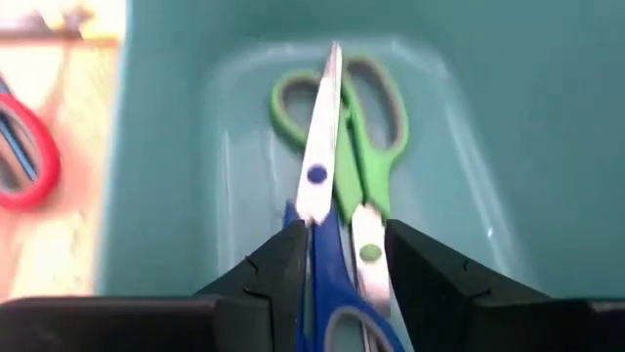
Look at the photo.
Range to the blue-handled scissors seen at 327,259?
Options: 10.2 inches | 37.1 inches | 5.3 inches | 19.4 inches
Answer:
5.3 inches
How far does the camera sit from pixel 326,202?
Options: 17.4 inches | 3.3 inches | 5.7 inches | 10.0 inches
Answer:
5.7 inches
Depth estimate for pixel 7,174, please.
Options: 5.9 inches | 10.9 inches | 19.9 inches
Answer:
5.9 inches
